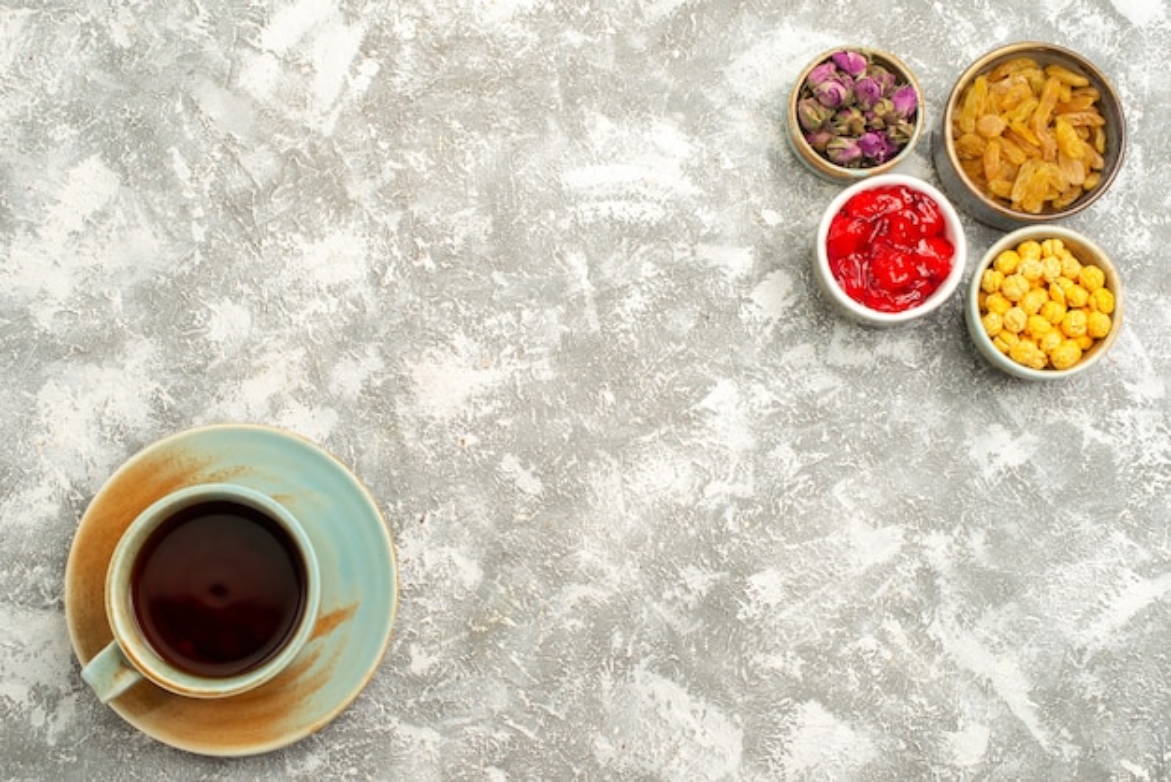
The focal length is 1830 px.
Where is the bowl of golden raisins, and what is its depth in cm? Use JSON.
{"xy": [1029, 135], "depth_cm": 81.6}
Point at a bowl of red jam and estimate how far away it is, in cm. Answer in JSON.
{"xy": [889, 251], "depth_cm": 80.4}
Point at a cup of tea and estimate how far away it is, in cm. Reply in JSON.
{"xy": [206, 595], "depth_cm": 74.1}
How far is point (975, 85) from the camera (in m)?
0.822
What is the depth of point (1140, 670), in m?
0.828
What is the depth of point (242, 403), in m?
0.818
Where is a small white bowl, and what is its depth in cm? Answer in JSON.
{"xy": [1084, 257], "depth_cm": 81.6}
